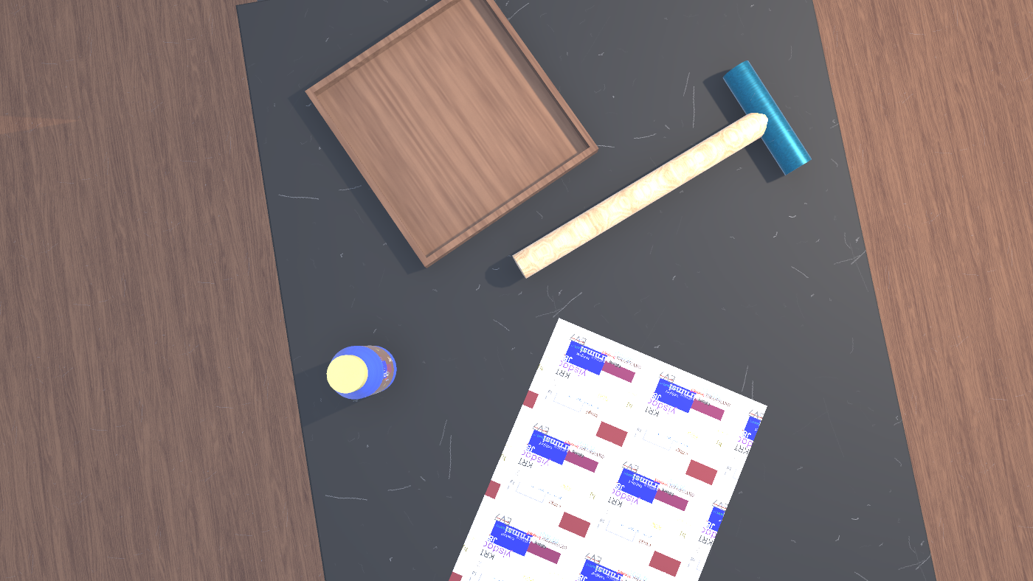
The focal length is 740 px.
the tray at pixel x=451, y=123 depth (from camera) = 27.7 in
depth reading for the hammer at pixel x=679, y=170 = 26.7 in
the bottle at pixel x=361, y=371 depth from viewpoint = 22.9 in
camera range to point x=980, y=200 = 53.7 in
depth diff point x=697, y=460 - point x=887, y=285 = -26.4 in
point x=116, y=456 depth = 52.6 in
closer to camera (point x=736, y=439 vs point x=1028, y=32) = Point x=736, y=439
